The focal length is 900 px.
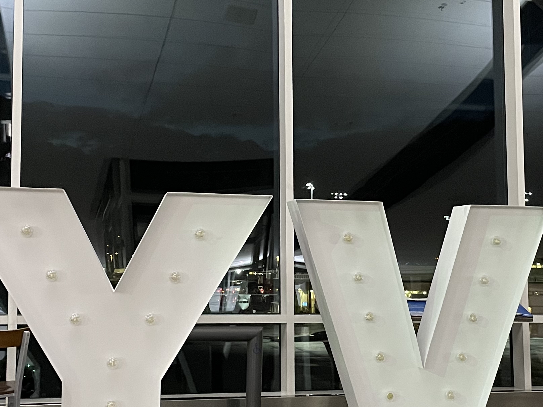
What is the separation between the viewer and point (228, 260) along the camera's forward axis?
4182 millimetres

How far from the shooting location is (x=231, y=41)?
7450 millimetres

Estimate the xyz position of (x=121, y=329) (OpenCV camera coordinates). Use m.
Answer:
(-0.67, 0.57, 4.09)

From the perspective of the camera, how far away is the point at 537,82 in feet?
25.8

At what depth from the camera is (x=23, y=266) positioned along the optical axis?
401 centimetres

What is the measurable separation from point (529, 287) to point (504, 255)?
10.6ft

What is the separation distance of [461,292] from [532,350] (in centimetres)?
335

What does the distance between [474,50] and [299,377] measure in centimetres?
323

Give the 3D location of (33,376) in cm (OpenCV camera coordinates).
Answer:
(-176, 130, 680)

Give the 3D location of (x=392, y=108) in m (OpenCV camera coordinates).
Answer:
(1.03, -0.80, 7.59)

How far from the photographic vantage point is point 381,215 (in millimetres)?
4412

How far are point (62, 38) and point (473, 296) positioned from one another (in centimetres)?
417

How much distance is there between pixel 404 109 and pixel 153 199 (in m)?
2.24

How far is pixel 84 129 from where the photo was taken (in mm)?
7101

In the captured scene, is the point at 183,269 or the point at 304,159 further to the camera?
the point at 304,159

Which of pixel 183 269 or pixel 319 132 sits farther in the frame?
pixel 319 132

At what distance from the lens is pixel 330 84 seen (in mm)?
7498

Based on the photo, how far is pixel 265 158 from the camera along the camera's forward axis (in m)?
7.31

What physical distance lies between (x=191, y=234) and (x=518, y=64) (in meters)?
4.48

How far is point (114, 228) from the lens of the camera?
7039mm

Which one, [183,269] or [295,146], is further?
[295,146]
